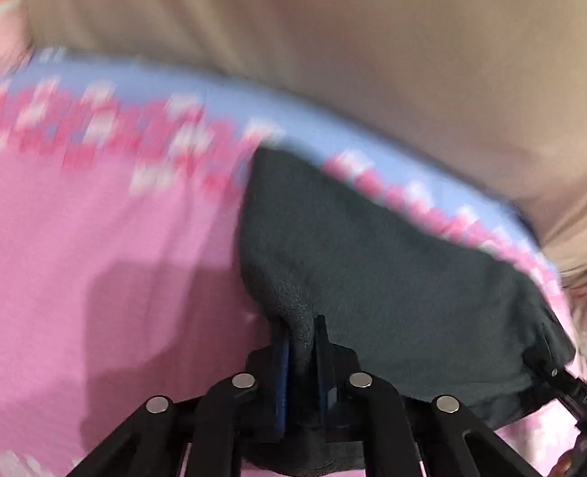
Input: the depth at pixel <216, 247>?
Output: approx. 16.4 centimeters
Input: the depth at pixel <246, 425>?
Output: approx. 6.2 centimeters
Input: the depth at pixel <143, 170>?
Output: approx. 17.3 centimeters
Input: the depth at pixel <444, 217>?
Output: approx. 30.1 centimeters
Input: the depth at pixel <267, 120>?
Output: approx. 26.4 centimeters
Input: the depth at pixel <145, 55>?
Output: approx. 26.0 centimeters
